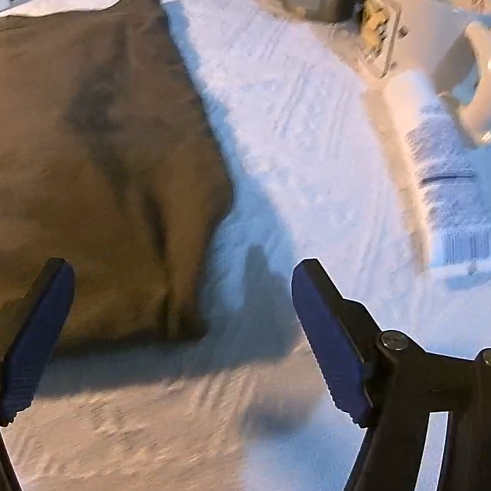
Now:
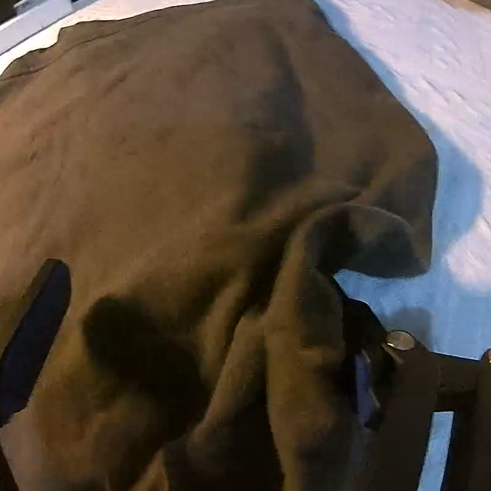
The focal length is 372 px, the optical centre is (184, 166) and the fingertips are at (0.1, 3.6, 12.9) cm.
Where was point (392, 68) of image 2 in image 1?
[198, 57]
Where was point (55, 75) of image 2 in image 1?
out of view
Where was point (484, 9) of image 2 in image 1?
[303, 21]
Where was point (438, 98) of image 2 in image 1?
[220, 72]
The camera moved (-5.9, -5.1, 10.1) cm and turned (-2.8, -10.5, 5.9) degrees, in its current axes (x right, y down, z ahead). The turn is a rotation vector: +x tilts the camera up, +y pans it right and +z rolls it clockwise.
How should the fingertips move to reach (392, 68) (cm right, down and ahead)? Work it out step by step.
In image 1: (198, 57)
Lens distortion: too large to triangulate
Depth by eye ≈ 16.8 cm
Right of the camera ≈ 10.8 cm
Down from the camera ≈ -5.1 cm
Offset = (right, down, depth) - fingertips = (10.8, -5.1, 16.8) - (0.1, 3.6, 12.9) = (10.7, -8.7, 3.9) cm
Between the fingers? no
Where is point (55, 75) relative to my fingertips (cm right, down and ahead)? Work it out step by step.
In image 1: out of view, so can't triangulate
Depth by eye ≈ 24.4 cm
Right of the camera ≈ -9.1 cm
Down from the camera ≈ -6.3 cm
Offset = (right, down, depth) - fingertips = (-9.1, -6.3, 24.4) - (0.1, 3.6, 12.9) = (-9.2, -9.9, 11.5) cm
Between the fingers? no
